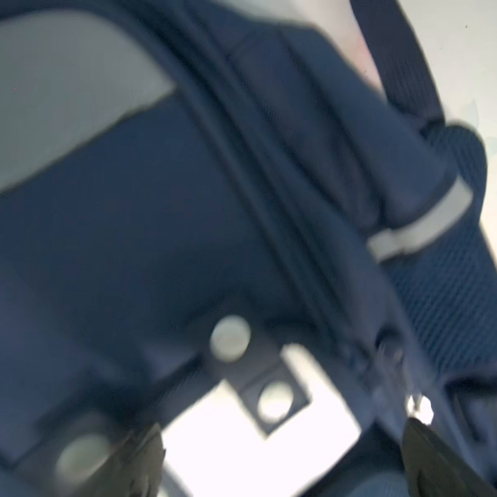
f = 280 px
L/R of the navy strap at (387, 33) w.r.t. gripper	right
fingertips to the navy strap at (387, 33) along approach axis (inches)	5.4
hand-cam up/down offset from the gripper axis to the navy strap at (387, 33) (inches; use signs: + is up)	+5.1
